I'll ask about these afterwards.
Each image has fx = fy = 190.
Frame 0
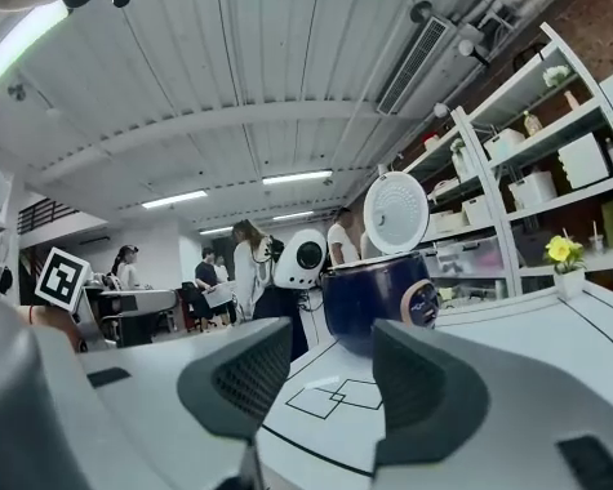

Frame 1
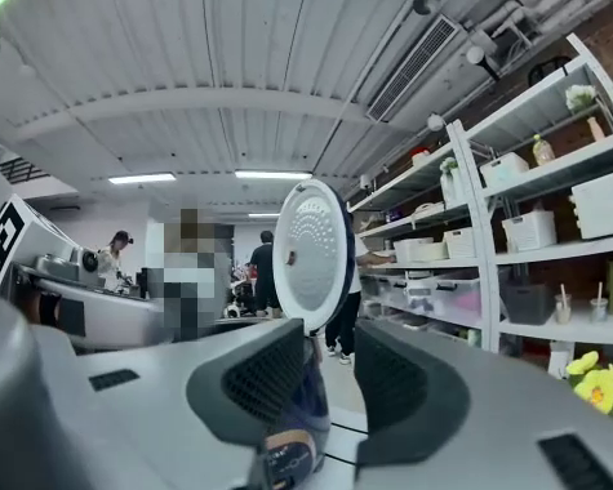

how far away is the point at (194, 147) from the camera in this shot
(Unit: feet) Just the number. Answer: 8.3
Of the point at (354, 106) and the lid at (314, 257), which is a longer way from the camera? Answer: point at (354, 106)
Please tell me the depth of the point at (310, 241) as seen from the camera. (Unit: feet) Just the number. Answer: 1.2
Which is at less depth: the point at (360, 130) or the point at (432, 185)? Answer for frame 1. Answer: point at (432, 185)
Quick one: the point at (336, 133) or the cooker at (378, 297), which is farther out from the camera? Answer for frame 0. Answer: point at (336, 133)
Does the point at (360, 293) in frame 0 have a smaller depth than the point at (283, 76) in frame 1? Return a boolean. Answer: true
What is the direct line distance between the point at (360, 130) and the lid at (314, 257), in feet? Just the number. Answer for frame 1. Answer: 8.8
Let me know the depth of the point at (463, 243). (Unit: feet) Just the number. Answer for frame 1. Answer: 3.6
